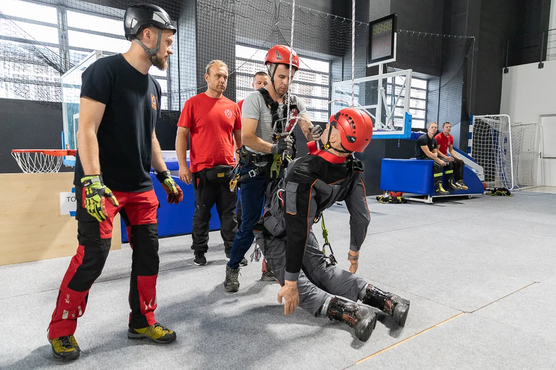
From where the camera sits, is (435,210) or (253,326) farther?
(435,210)

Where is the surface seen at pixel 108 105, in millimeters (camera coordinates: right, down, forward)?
(-756, -356, 1620)

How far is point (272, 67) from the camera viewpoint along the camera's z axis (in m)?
2.31

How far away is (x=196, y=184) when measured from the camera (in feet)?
10.4

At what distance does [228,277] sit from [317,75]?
640 cm

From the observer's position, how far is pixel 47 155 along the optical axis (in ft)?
17.9

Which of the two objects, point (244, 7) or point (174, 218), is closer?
point (174, 218)

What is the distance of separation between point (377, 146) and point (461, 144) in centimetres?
308

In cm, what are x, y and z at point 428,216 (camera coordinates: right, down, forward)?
(235, 49, 566)

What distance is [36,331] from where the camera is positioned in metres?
1.95

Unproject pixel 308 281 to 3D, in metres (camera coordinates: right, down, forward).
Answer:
(0.17, 0.53, 1.98)

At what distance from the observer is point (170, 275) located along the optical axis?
113 inches

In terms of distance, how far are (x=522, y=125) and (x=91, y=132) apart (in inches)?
502

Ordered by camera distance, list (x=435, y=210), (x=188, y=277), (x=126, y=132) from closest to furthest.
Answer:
1. (x=126, y=132)
2. (x=188, y=277)
3. (x=435, y=210)

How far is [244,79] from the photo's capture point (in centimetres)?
677

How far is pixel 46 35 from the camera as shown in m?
5.24

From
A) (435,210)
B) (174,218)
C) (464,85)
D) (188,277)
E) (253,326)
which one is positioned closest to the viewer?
(253,326)

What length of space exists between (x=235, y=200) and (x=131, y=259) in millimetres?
1119

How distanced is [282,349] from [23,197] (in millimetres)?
2720

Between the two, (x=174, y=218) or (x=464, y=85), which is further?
(x=464, y=85)

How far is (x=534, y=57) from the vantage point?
1117cm

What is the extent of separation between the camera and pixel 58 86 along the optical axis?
203 inches

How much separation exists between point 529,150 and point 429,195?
21.4 feet
